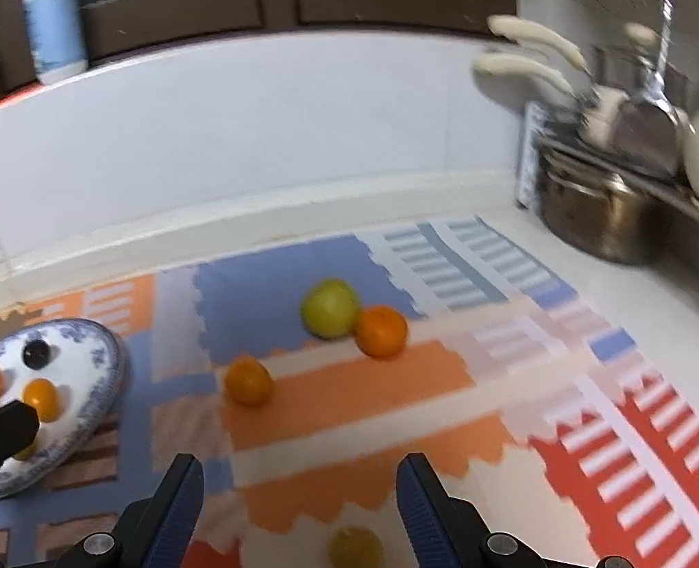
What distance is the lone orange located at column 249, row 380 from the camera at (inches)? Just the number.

10.6

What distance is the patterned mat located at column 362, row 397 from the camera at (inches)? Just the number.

11.3

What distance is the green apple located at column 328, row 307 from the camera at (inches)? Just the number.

12.6

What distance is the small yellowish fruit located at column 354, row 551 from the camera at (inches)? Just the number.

6.7

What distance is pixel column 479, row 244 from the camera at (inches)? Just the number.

19.2

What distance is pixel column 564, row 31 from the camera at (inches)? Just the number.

19.4

